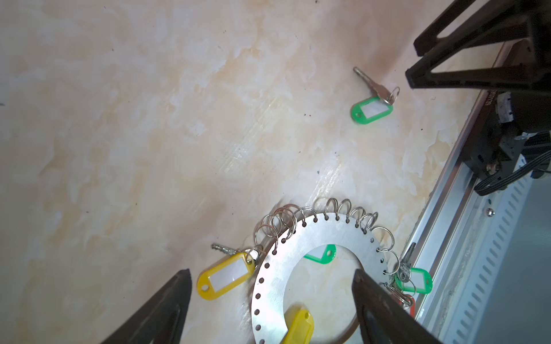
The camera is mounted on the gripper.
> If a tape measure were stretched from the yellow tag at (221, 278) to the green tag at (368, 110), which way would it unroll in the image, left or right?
right
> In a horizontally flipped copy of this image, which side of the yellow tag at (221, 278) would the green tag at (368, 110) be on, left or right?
left
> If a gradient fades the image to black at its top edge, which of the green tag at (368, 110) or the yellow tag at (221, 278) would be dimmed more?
the green tag
